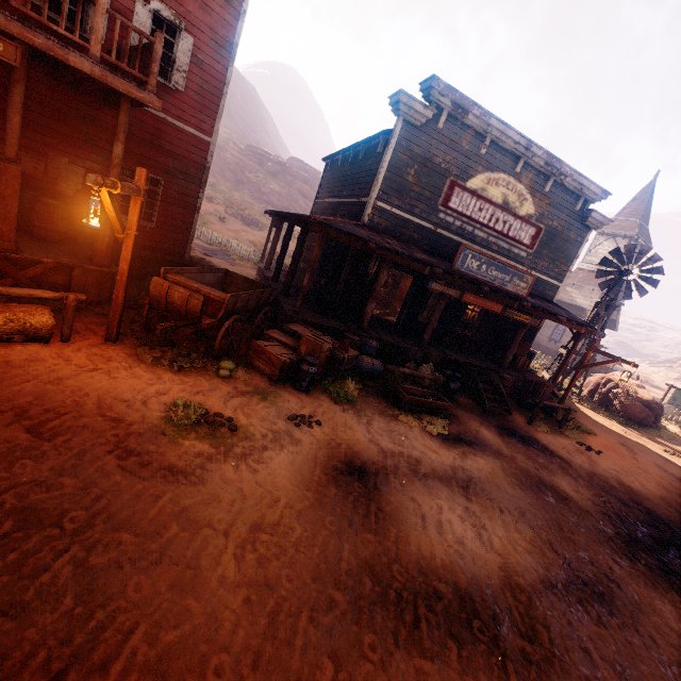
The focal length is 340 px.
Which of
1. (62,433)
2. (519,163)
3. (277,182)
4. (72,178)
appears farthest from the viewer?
(277,182)

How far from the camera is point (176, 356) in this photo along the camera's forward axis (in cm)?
679

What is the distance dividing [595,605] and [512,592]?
1.39 meters

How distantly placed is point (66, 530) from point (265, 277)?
13208 millimetres

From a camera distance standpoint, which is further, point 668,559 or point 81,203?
point 81,203

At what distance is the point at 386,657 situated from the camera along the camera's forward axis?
319 cm

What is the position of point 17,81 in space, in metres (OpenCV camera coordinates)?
(-5.70, -4.57, 6.01)

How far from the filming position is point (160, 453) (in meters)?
4.57

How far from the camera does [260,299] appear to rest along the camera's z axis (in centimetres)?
870

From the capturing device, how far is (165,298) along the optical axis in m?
6.72

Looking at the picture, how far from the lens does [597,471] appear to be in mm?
9586

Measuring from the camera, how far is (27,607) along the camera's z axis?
2.63 m

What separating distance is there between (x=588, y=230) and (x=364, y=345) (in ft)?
38.9

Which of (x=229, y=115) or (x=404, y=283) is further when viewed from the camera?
(x=229, y=115)

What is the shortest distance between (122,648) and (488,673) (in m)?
3.37

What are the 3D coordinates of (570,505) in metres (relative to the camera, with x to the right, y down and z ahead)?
(4.86, 3.49, 7.19)

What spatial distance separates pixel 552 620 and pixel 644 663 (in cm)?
113

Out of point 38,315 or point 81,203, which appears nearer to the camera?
point 38,315

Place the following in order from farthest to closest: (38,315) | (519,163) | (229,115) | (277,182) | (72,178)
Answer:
(229,115), (277,182), (519,163), (72,178), (38,315)

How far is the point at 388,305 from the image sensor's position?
16.6 m

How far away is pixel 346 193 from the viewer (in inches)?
543

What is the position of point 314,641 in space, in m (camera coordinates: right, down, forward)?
(-0.24, 2.73, 3.10)

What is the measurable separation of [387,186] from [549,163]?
21.1ft
